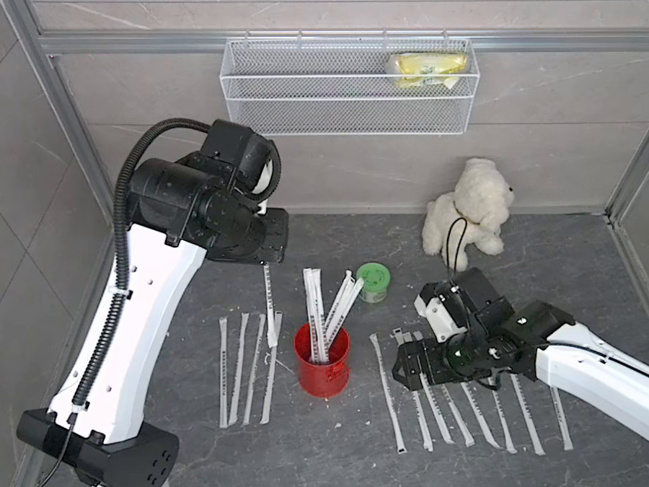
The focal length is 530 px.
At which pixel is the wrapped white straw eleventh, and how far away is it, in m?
(242, 339), 1.008 m
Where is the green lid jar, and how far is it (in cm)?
(376, 276), 105.1 cm
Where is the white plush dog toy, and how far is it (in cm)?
(480, 199), 99.3 cm
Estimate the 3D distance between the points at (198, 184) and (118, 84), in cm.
70.6
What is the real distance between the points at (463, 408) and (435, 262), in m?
0.333
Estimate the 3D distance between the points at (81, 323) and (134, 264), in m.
0.767
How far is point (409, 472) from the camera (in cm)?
85.9
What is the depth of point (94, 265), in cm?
120.6
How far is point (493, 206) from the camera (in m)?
0.992
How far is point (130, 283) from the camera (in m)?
0.441
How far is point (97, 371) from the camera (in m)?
0.429
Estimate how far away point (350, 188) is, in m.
1.236
